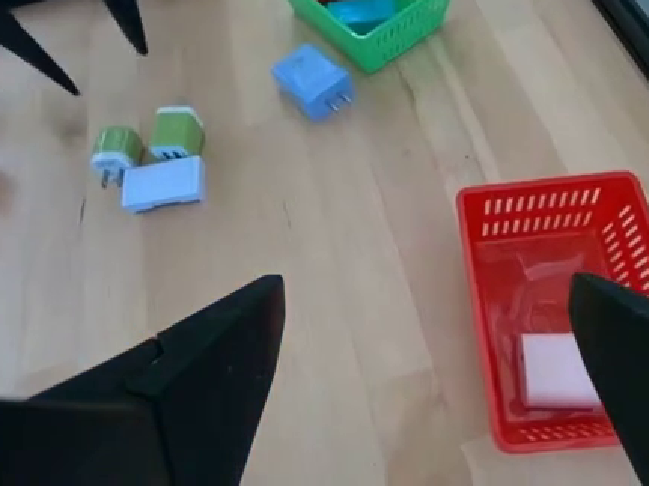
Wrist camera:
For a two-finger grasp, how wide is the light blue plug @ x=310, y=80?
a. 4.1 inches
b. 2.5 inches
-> b.
